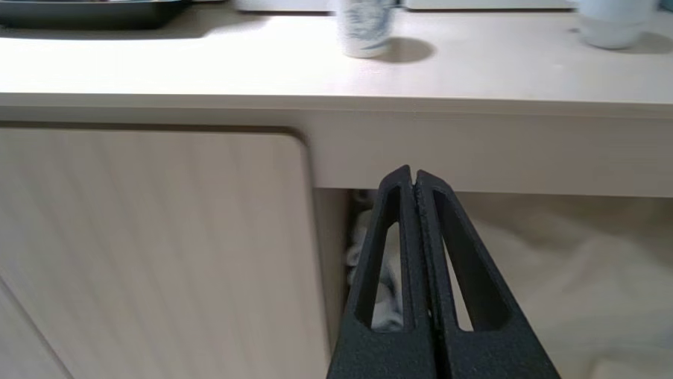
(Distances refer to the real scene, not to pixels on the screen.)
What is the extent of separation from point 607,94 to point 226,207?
37.6cm

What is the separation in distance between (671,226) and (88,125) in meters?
0.76

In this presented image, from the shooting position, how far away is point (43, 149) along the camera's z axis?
49.6cm

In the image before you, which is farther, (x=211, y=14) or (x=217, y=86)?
(x=211, y=14)

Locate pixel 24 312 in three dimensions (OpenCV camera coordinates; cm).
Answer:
(-41.1, 16.3, 66.9)

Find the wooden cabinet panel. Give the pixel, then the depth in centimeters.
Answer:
(118, 274), 59.4 centimeters

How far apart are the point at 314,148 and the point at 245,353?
1.131ft

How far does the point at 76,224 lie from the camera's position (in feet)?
1.81

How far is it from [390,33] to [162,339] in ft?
1.62

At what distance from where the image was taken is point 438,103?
421 millimetres

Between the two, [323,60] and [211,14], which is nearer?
[323,60]

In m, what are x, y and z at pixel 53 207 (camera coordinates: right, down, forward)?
(-0.300, 0.019, 0.540)

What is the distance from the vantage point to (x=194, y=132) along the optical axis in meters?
0.46

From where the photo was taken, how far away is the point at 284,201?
1.631ft

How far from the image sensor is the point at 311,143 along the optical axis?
0.47 meters

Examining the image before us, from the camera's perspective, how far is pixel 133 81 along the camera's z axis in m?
0.47

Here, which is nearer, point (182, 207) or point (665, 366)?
point (182, 207)

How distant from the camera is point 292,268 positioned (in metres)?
0.56
